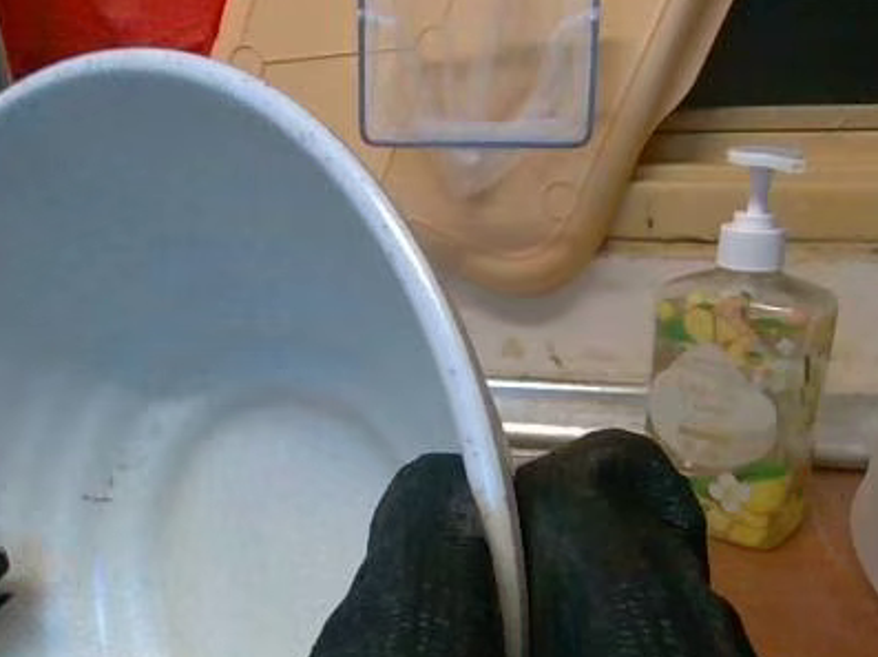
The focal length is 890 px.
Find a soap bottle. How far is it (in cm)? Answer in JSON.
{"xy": [744, 339], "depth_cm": 39.4}
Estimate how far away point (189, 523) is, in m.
0.175
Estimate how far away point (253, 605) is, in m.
0.163
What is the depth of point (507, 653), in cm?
7.3
